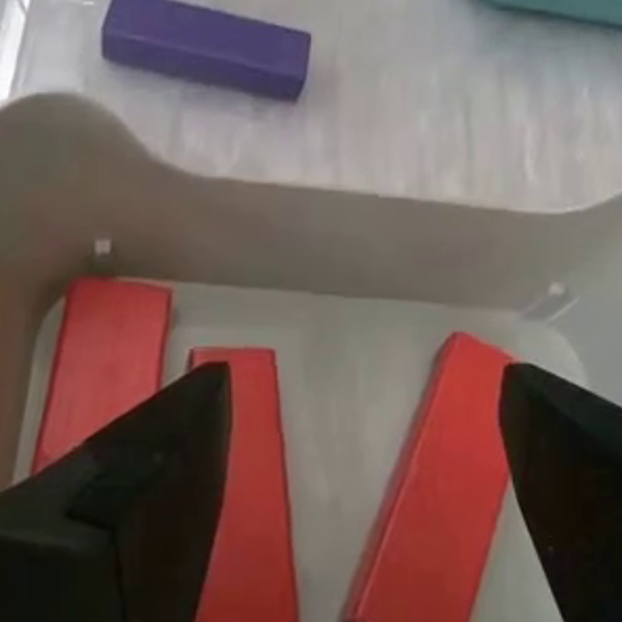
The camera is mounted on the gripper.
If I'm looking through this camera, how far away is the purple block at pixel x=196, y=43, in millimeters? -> The depth is 245 mm.
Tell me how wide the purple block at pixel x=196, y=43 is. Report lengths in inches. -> Close to 1.0 in.
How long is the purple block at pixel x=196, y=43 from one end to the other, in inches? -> I'd say 2.9 in.
